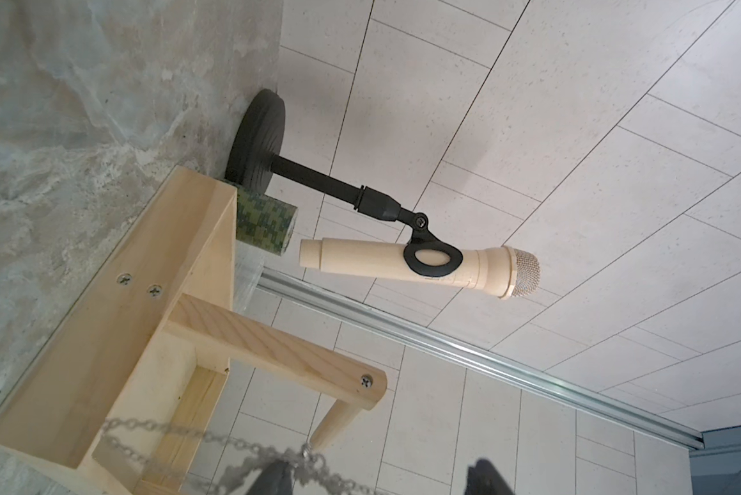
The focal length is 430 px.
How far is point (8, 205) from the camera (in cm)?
13.6
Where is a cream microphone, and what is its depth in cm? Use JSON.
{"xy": [500, 271], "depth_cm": 40.0}
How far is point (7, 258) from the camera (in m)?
0.143
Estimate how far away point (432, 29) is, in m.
0.390
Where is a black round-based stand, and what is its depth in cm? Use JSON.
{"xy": [262, 130], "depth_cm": 34.8}
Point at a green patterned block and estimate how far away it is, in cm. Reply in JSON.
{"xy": [266, 216], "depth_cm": 31.8}
